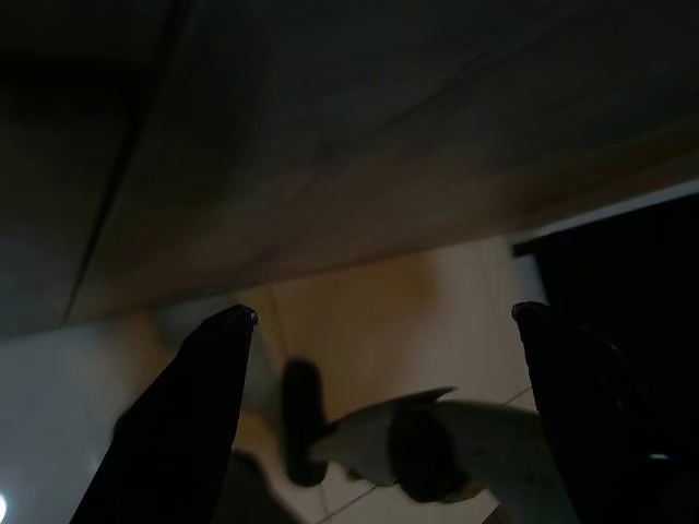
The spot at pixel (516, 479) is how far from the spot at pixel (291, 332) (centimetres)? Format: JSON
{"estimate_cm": 46.0}

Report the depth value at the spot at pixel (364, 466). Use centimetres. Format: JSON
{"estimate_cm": 47.1}

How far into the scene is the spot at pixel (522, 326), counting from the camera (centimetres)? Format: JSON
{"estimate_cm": 11.3}

